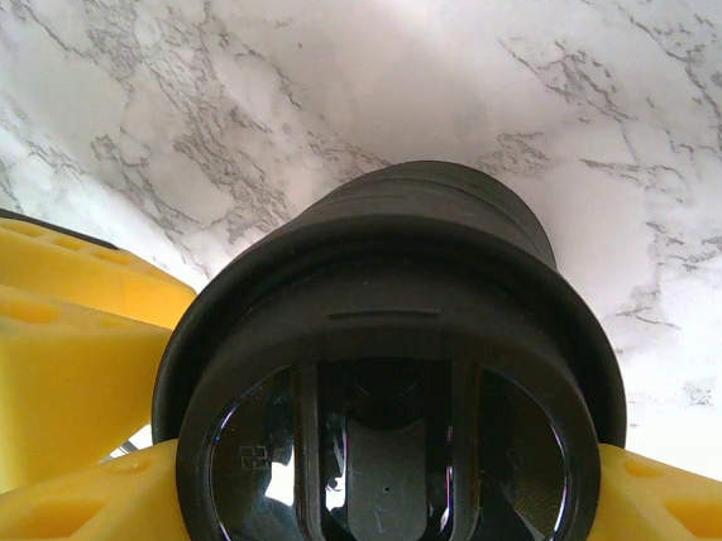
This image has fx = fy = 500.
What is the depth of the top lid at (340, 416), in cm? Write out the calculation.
Real span ~ 6.1 cm
Opposite edges: (186, 417), (588, 415)
Span in pixels = sqrt((588 - 186)**2 + (417 - 415)**2) = 402 px
Depth = focal length * real span / span in pixels = 500 * 6.1 / 402 = 7.6 cm
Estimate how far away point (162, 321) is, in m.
0.140
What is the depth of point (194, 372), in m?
0.090
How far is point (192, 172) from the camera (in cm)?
19.7
